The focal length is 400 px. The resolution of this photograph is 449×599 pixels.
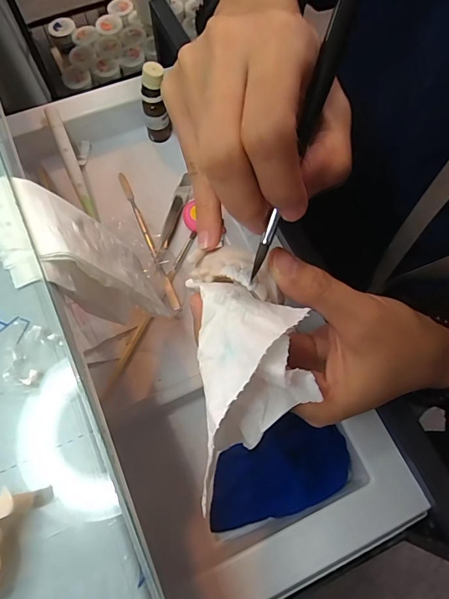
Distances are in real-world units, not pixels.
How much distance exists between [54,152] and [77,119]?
0.044m

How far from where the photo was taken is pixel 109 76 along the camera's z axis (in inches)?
30.93

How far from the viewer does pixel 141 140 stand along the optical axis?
0.421 meters

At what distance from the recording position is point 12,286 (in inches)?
6.53

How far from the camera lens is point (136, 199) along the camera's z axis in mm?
391

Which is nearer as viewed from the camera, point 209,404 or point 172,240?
point 209,404

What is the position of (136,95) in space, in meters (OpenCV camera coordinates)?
(-0.087, -0.201, 0.393)

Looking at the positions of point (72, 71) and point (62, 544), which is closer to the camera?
point (62, 544)

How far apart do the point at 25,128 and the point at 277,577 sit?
423 millimetres

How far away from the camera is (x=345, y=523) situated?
0.262 meters

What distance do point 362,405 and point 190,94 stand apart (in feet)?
0.532

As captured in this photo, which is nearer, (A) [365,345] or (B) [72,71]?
(A) [365,345]

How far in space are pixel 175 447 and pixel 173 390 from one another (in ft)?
0.155

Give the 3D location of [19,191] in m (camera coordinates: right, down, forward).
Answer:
(-0.096, -0.050, 0.186)

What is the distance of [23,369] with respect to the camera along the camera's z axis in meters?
0.154

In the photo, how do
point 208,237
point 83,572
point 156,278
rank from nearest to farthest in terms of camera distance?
point 83,572 < point 208,237 < point 156,278

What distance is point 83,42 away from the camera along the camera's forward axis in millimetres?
810

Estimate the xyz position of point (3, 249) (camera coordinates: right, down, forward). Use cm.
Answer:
(-9.3, -2.1, 16.8)

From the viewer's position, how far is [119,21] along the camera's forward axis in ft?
2.717

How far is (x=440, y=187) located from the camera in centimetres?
24.7

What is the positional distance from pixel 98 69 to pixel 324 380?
828mm

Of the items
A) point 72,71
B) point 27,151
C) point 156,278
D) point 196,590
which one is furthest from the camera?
point 72,71

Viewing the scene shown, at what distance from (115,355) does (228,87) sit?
9.66 inches
